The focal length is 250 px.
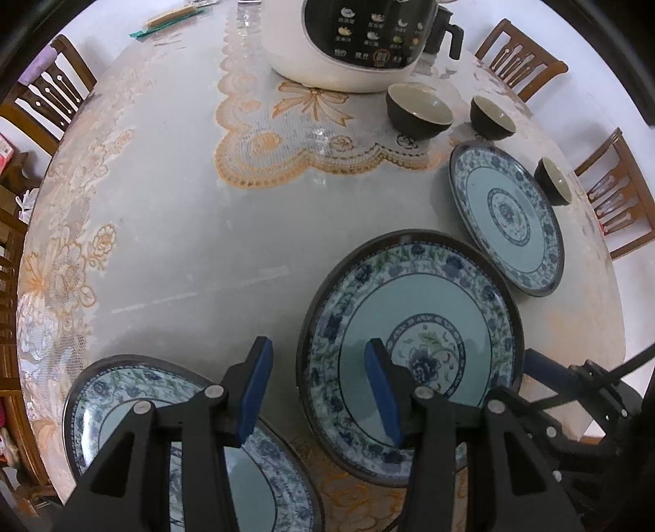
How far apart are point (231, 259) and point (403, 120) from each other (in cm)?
16.1

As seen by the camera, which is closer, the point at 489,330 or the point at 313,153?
the point at 489,330

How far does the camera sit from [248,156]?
0.519 feet

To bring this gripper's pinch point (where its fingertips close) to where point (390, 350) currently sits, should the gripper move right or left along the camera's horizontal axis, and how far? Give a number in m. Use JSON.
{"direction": "right", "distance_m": 0.040}

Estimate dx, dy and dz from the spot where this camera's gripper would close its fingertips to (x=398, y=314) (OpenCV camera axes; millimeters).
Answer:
(45, -16, 2)

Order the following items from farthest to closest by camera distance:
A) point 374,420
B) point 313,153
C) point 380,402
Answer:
1. point 313,153
2. point 374,420
3. point 380,402

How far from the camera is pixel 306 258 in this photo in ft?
0.464

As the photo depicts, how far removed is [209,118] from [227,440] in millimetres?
225

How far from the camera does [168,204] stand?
0.144m

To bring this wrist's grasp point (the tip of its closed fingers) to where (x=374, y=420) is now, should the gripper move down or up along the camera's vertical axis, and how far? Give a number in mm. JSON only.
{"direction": "down", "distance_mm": 39}

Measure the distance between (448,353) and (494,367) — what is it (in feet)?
0.128

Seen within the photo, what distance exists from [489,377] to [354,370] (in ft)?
0.305

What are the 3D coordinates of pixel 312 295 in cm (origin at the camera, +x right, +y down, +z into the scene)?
(-0.3, 0.9, 13.6)

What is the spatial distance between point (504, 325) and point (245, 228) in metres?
0.178

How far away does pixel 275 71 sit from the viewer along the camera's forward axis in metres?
0.196

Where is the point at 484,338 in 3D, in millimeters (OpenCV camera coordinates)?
(107, 38, 131)

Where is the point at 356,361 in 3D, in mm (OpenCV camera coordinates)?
(20, 42, 123)

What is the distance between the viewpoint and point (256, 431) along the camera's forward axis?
0.100 m

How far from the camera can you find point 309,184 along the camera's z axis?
0.155 meters

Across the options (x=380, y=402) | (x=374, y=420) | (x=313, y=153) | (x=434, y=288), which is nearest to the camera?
(x=380, y=402)

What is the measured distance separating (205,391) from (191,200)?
12.4cm

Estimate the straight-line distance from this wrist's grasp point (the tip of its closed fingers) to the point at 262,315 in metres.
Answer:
0.033

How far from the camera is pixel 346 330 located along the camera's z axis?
4.94 inches

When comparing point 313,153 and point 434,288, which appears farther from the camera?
point 313,153

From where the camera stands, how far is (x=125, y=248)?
0.436 ft

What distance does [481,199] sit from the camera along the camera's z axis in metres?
0.163

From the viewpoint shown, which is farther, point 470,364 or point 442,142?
point 442,142
